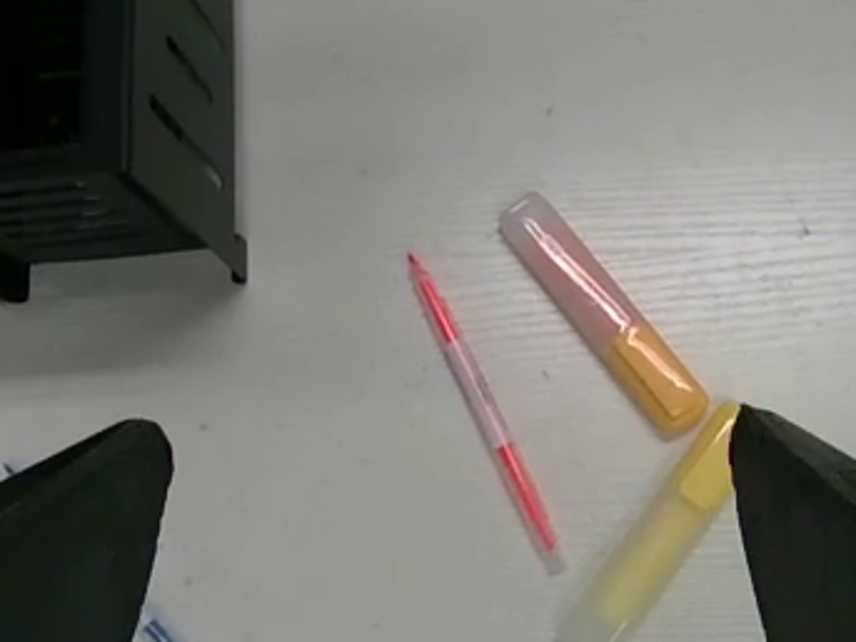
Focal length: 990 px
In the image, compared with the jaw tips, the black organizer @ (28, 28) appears higher.
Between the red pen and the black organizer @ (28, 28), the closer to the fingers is the red pen.
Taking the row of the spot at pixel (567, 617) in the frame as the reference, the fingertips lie above it.
